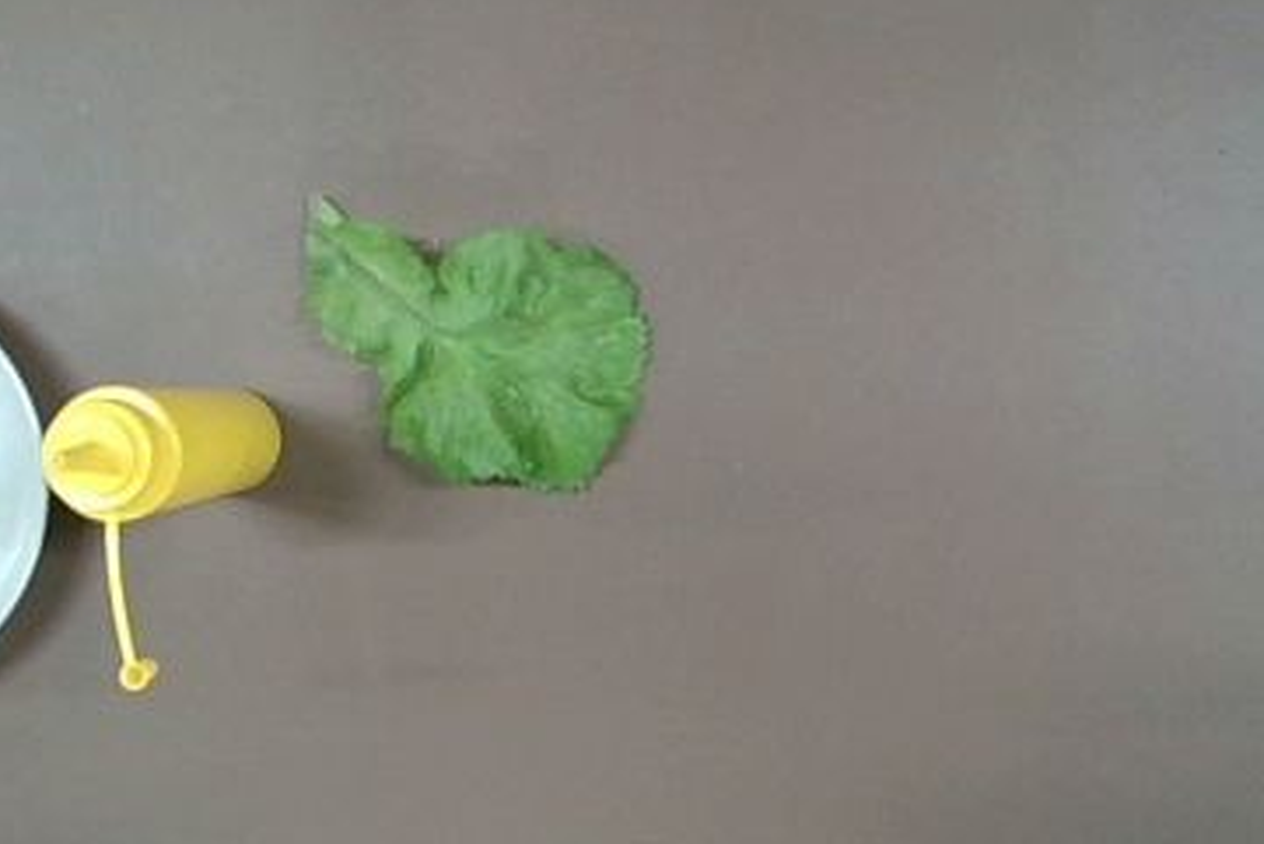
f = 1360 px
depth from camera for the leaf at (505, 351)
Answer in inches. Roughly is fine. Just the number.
24

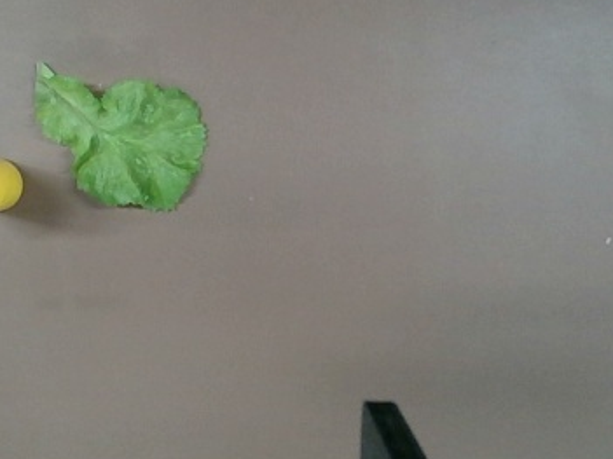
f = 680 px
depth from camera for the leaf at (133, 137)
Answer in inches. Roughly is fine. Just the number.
24

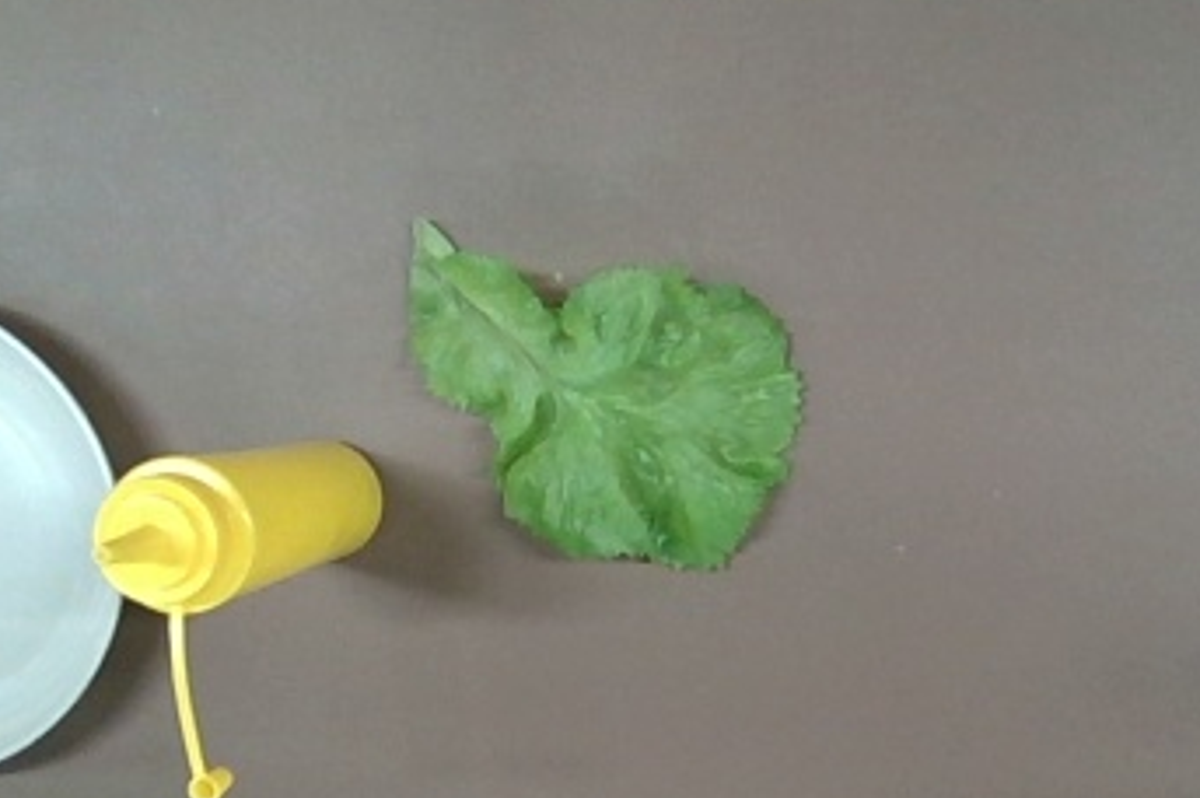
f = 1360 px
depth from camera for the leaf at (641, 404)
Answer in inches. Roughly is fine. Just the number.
20

